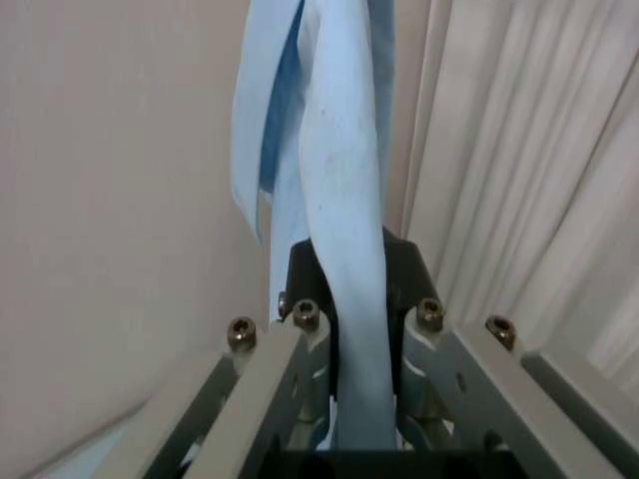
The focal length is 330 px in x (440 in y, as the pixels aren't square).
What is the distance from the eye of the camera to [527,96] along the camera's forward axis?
53.9 cm

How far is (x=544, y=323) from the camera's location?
61.3 cm

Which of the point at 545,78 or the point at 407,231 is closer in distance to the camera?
the point at 545,78

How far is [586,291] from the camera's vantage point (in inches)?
21.96

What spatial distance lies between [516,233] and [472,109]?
19.9 centimetres

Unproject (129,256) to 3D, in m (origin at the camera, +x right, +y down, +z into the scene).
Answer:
(-0.306, 0.019, 0.526)

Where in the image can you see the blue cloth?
(341, 189)

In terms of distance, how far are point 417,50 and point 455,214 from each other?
27.4 cm

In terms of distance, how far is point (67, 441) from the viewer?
0.603m

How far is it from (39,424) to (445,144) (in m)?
0.875

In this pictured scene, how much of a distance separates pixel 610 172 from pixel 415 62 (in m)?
0.373

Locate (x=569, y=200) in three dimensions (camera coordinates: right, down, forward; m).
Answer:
(0.431, -0.053, 0.545)

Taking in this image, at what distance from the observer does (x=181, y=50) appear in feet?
1.498

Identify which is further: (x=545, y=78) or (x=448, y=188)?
(x=448, y=188)

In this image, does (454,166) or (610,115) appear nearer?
(610,115)

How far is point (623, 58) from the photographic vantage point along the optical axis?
44.0cm

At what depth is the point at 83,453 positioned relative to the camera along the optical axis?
63.0 centimetres

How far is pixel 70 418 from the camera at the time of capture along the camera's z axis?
1.923ft
